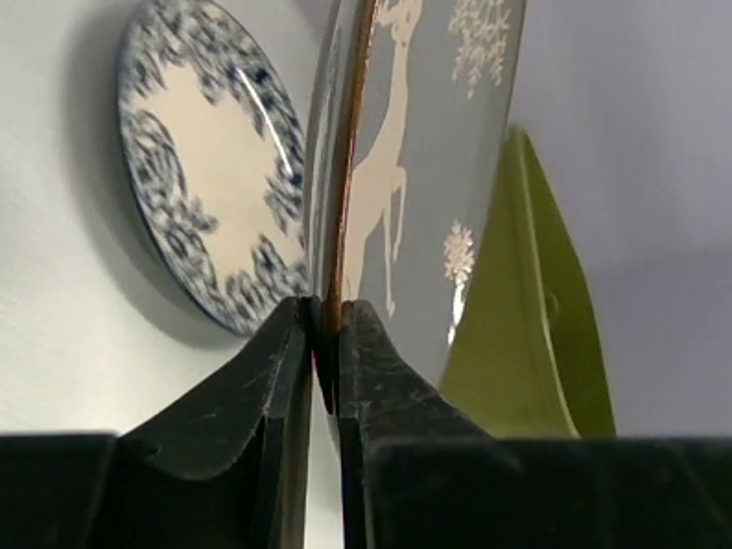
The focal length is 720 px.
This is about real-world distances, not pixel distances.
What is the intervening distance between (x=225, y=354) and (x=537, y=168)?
1.234 ft

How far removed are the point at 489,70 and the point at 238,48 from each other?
30.3 cm

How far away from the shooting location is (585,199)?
916 mm

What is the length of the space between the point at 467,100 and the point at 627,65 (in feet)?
1.941

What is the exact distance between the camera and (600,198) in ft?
2.993

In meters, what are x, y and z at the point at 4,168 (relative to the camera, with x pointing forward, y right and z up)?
(0.299, -0.153, 0.045)

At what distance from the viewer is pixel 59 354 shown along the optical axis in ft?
1.014

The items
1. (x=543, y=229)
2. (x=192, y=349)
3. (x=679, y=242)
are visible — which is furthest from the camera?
(x=679, y=242)

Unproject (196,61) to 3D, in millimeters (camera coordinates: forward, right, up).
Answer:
(442, -106, 133)

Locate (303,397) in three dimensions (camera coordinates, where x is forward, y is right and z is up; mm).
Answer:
(108, -9, -18)

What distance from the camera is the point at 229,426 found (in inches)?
3.23

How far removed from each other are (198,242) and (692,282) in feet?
2.608

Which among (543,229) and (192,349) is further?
(543,229)

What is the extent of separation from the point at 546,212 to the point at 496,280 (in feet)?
0.802

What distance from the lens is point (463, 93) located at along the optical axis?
8.14 inches

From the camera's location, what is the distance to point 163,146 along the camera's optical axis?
39.4cm

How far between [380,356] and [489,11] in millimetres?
135

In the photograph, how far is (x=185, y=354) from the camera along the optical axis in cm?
39.1

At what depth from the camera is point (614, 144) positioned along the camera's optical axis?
2.717ft

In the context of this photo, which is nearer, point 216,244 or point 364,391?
point 364,391

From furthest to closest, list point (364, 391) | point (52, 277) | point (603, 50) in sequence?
point (603, 50), point (52, 277), point (364, 391)

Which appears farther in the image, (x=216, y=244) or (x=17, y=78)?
(x=216, y=244)

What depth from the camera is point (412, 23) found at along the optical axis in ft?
0.552
